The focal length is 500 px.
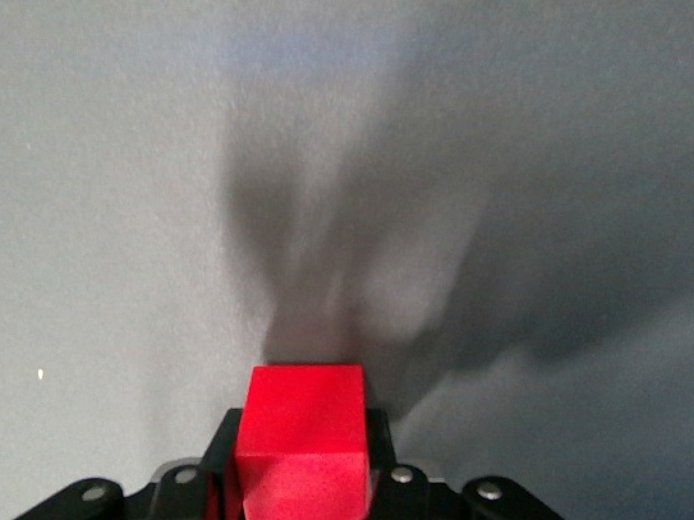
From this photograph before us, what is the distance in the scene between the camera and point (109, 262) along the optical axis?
0.151 m

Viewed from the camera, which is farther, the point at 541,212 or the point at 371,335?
the point at 371,335

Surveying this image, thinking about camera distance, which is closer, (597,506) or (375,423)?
(375,423)

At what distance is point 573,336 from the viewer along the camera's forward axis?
147mm

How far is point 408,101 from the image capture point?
12.1 cm

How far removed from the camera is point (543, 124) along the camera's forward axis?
120mm

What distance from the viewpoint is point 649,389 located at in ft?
0.500

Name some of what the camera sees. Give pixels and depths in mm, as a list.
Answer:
- red cube [302, 445]: 127 mm

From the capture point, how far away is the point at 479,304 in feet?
0.477

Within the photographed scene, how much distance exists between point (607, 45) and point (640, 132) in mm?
22

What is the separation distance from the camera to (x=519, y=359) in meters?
0.153

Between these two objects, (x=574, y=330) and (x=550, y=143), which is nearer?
(x=550, y=143)

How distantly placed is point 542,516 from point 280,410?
0.070 m

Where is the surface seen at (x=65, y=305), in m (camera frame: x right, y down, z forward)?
(-0.094, 0.015, 0.161)

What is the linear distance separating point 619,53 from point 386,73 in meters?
0.051

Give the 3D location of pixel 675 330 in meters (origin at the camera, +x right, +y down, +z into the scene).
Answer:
(0.093, 0.020, 0.142)

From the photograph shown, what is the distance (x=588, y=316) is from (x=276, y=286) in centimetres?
9.1

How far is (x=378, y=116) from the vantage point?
0.123 meters
